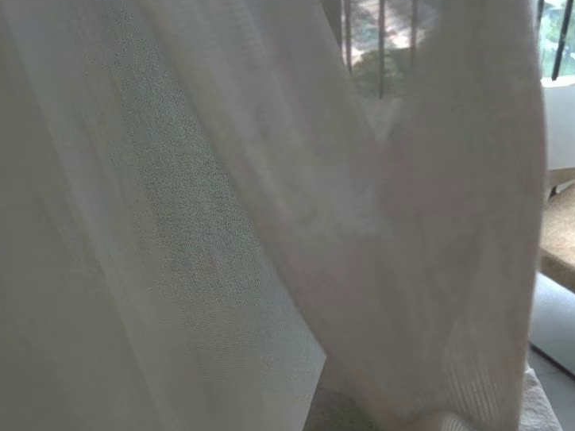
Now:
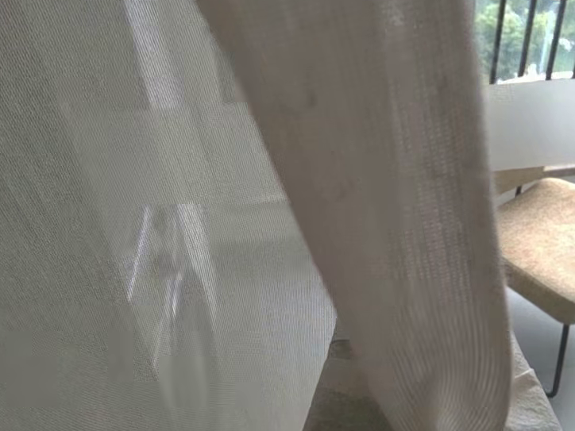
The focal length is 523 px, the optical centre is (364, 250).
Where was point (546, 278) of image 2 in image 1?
out of view
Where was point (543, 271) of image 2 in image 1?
out of view
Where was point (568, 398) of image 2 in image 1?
out of view
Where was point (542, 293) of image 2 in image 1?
out of view
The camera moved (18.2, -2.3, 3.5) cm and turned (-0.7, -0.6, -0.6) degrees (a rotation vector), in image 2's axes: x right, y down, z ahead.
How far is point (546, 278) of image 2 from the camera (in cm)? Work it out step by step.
Same point in image 1: out of view, so can't triangulate
Depth by eye: about 151.5 cm
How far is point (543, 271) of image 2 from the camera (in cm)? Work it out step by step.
Same point in image 1: out of view, so can't triangulate
Depth by eye: about 154.3 cm
